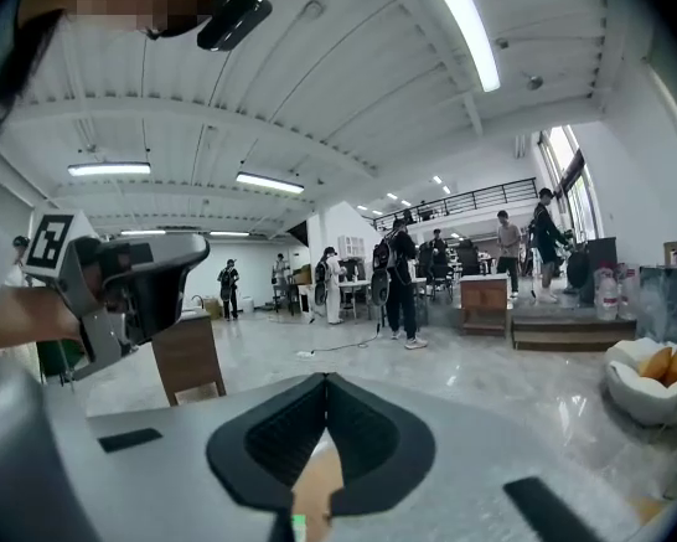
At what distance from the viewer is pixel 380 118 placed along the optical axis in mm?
2004

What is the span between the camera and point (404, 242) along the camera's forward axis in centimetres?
217.5

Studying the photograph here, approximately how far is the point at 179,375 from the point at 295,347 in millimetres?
1584

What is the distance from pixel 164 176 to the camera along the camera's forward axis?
84.74 inches

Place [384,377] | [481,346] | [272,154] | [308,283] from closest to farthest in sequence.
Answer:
[384,377] < [481,346] < [272,154] < [308,283]

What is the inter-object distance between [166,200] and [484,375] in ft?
18.215

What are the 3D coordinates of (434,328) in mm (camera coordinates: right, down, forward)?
(1501, 868, 2652)

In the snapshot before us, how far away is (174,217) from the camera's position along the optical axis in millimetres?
3628

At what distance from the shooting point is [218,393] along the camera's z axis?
115.8 cm

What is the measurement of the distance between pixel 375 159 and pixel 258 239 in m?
4.594

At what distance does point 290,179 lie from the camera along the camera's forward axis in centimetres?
331.1

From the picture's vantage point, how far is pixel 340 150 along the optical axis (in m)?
2.649

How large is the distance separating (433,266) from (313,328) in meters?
2.584

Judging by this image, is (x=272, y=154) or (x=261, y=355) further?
(x=272, y=154)

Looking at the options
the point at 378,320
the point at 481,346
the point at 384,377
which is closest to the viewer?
the point at 384,377

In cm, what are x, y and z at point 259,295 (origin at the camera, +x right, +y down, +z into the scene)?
(-256.1, 79.8, 567.7)

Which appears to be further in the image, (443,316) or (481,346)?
(443,316)

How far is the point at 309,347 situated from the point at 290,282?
294.4 centimetres

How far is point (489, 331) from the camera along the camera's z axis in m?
1.985

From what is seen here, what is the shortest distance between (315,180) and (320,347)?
3070mm

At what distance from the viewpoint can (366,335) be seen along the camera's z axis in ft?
8.972

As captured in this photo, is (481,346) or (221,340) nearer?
(481,346)

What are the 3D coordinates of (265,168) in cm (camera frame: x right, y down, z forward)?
(-120.0, -176.0, 279.6)
